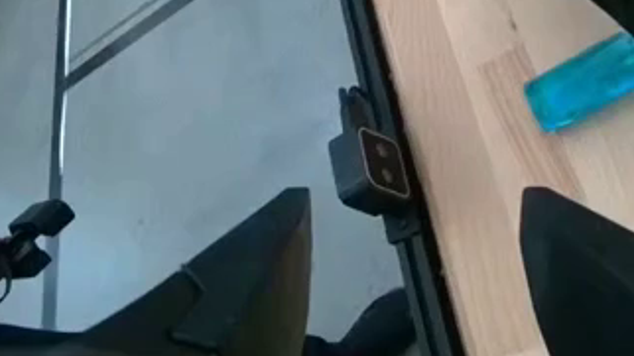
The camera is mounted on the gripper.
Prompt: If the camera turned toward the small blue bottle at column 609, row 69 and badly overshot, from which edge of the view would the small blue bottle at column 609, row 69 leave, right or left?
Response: Left

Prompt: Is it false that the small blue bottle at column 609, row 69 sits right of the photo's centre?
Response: No

